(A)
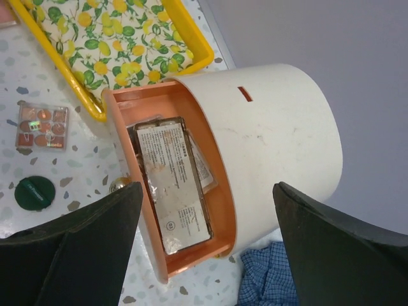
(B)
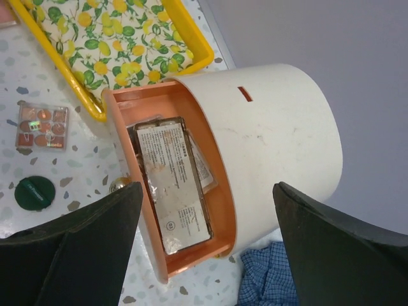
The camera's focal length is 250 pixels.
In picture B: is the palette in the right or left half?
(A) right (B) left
B
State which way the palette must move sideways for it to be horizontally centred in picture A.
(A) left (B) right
B
